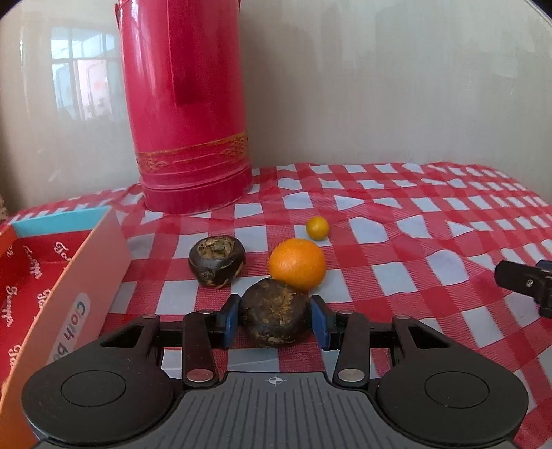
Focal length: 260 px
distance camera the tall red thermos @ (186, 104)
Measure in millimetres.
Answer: About 217 millimeters
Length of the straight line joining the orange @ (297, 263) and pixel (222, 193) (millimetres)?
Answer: About 160 millimeters
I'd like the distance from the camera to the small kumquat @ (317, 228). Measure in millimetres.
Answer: About 225 millimeters
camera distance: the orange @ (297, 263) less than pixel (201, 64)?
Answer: Yep
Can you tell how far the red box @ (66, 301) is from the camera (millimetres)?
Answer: About 114 millimeters
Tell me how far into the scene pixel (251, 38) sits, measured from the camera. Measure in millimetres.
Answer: About 300 millimeters
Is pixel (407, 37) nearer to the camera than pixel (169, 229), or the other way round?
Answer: Pixel (169, 229)
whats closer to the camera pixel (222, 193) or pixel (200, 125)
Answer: Pixel (200, 125)
